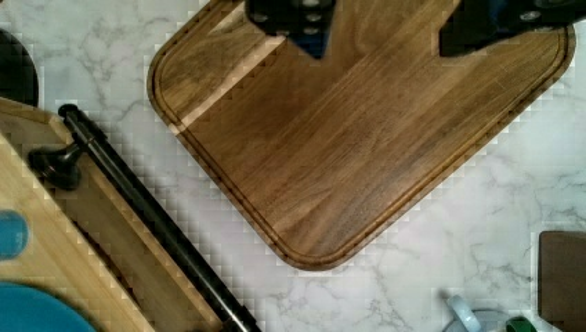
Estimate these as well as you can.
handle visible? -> Yes
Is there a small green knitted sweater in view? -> No
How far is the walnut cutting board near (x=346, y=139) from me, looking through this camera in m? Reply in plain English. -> It's 0.446 m away.
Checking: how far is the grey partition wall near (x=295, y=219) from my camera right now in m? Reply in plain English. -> I don't see any grey partition wall in this image.
